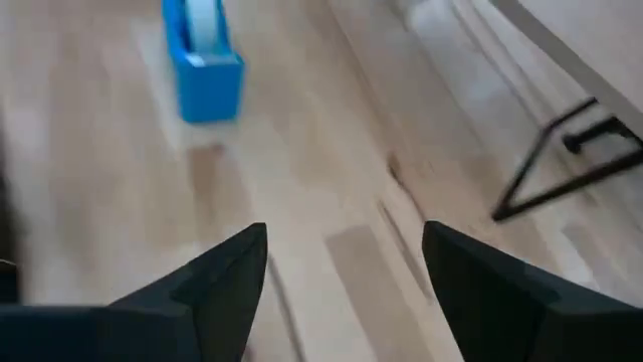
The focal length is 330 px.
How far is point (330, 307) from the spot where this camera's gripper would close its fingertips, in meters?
0.148

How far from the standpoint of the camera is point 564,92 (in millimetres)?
485

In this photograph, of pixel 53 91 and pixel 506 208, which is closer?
pixel 53 91

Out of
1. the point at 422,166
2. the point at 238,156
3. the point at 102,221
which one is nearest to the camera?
the point at 102,221

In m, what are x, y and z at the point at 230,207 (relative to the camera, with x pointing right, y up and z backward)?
(-0.068, -0.020, -0.247)

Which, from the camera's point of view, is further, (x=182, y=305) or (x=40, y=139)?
(x=40, y=139)

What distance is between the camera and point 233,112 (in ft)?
0.880

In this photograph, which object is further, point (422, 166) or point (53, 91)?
point (422, 166)

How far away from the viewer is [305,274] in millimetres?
243

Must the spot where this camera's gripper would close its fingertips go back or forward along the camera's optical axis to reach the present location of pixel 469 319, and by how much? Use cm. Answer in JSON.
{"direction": "back", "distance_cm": 2.8}

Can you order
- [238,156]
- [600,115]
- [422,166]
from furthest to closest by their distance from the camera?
[600,115], [422,166], [238,156]

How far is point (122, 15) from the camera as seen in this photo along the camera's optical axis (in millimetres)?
290

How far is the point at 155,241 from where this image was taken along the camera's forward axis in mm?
219

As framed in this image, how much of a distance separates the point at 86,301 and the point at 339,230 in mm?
174

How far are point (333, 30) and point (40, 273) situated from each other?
0.342m

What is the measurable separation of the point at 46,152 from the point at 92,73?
0.245 feet

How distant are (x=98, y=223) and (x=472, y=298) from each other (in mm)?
227

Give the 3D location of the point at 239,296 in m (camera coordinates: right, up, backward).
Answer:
(-0.019, -0.027, -0.076)

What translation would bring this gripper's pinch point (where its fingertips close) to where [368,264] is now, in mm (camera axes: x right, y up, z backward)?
(27, -49, -153)

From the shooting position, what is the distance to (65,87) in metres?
0.245

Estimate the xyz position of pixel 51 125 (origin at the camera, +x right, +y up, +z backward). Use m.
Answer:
(-0.192, 0.040, -0.230)

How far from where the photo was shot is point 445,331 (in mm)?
258

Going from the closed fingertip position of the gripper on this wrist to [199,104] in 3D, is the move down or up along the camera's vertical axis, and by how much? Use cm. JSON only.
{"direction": "up", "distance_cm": 7.7}

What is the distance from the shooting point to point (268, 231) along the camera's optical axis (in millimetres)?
248

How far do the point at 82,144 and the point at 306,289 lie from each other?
192 mm

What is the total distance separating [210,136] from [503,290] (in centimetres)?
24.4

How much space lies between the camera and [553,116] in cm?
44.6
